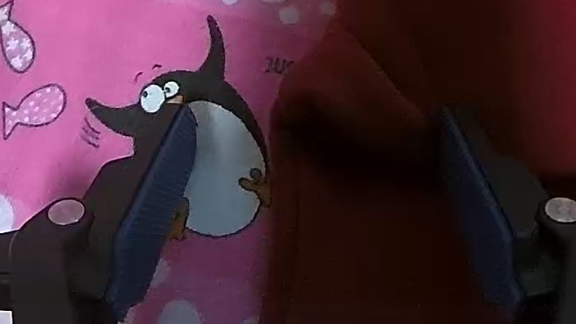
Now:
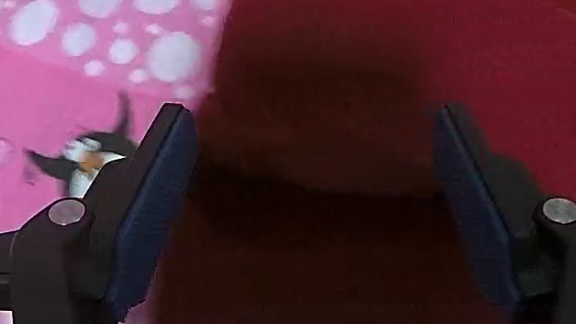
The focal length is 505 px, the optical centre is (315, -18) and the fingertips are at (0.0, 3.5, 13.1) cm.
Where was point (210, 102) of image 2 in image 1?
[328, 27]
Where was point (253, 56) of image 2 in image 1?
out of view
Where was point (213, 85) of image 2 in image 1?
[331, 4]
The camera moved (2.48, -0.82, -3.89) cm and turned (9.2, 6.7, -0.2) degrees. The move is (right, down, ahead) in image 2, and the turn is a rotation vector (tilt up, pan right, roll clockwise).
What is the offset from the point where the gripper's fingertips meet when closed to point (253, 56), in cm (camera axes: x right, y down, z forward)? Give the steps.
In image 1: out of view, so can't triangulate
Depth by eye ≈ 17.2 cm
Right of the camera = (x - centre x) · depth / focal length = (253 - 315) · 17.2 / 505 = -2.1 cm
Down from the camera = (y - centre y) · depth / focal length = (56 - (-18)) · 17.2 / 505 = 2.5 cm
From the fingertips = (right, down, depth) - fingertips = (-2.1, 2.5, 17.2) - (0.0, 3.5, 13.1) = (-2.1, -1.0, 4.1) cm
Is that point where the fingertips would close? no
